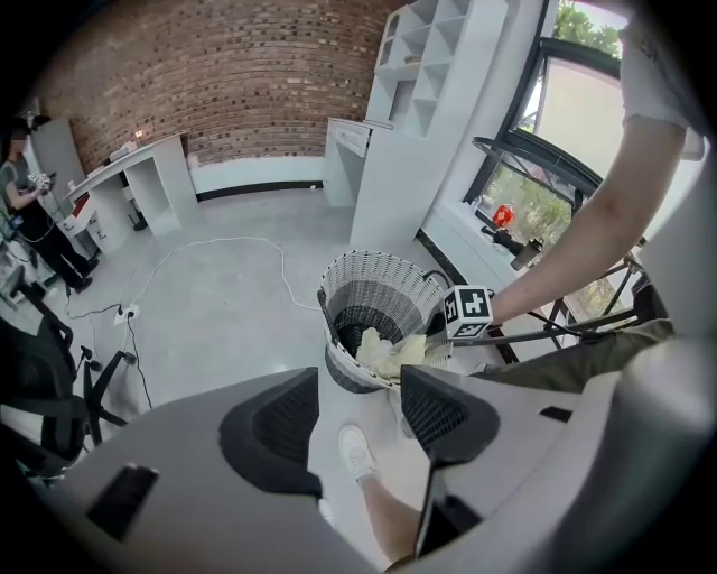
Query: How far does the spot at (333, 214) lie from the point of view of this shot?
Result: 140.3cm
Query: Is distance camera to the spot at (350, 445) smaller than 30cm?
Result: No
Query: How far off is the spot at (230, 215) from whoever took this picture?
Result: 116.1cm
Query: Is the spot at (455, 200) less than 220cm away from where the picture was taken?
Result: Yes
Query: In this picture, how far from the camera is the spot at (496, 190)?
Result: 99.4cm
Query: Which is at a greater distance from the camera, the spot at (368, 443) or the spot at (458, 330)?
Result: The spot at (368, 443)
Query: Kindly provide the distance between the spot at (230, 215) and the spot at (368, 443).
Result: 175.4cm
